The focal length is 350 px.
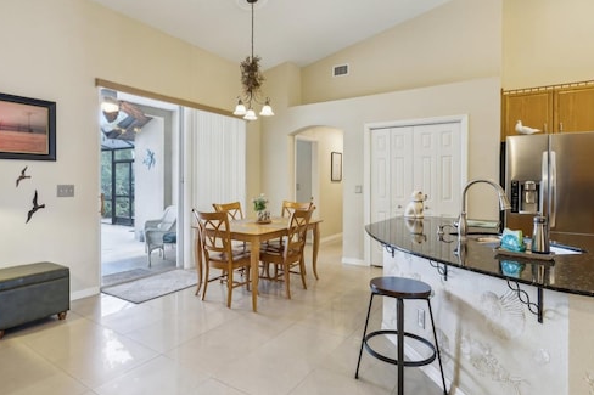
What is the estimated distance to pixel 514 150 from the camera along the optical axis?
4081 millimetres

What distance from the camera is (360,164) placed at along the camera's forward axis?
540cm

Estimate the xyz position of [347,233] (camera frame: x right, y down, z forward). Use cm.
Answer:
(77, 57, 556)

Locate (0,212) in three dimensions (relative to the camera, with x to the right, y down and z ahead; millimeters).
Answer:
(-2663, 131, 3030)

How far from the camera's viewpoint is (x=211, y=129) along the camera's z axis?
211 inches

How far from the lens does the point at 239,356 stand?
2.57 metres

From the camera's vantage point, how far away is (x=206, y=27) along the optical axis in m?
4.50

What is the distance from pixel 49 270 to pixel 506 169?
15.6 feet

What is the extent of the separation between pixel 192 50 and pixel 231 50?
610 mm

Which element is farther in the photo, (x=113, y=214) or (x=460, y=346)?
(x=113, y=214)

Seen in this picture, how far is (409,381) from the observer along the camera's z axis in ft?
7.68

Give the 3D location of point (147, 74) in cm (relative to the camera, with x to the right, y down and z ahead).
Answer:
(-184, -151, 425)

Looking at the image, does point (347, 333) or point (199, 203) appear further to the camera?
point (199, 203)

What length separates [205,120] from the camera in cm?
522

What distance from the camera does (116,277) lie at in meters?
4.48

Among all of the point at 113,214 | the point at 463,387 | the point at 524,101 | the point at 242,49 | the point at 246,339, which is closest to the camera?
the point at 463,387

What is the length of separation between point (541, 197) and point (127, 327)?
14.2 feet

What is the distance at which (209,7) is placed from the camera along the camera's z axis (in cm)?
410

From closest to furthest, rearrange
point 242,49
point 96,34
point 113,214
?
point 96,34, point 242,49, point 113,214

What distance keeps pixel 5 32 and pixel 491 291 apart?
4248mm

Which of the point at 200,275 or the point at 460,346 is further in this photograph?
the point at 200,275

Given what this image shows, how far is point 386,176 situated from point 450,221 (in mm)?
2023

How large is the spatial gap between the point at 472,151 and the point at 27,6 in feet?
16.6
